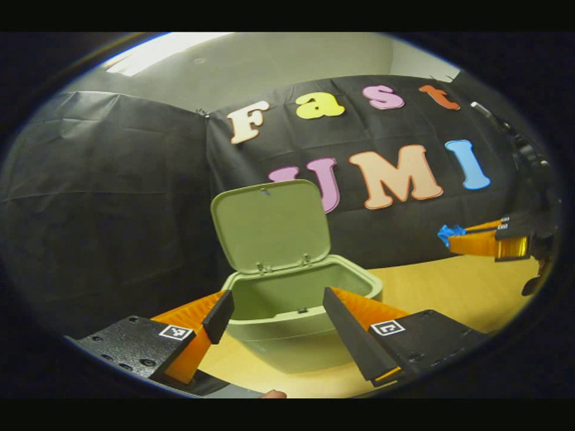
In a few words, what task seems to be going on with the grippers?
Opening or closing a bin's lid
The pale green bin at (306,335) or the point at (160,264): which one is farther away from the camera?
The point at (160,264).
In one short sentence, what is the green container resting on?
The green container is resting on the table.
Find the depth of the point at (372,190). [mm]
720 millimeters.
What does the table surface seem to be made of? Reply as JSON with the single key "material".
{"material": "wood"}
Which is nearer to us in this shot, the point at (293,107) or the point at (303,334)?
The point at (303,334).
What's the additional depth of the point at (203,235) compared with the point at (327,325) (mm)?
692 millimeters.
